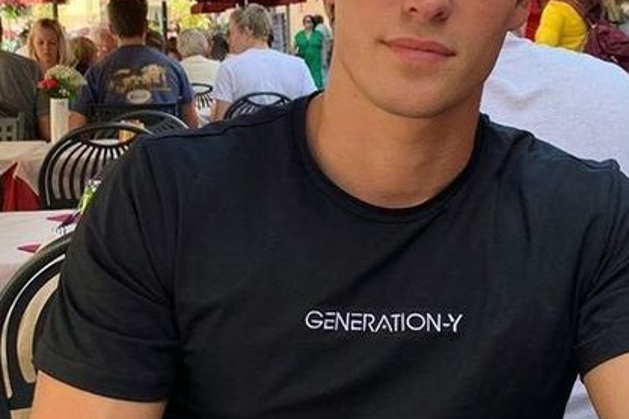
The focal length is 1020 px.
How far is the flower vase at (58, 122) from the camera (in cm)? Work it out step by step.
Opposite edges: (56, 98), (56, 141)
True size ≈ 27.5 cm
Size in pixels = 141 - 98 = 43 px
Depth = focal length × true size / size in pixels = 1020 × 27.5 / 43 = 652.3 cm
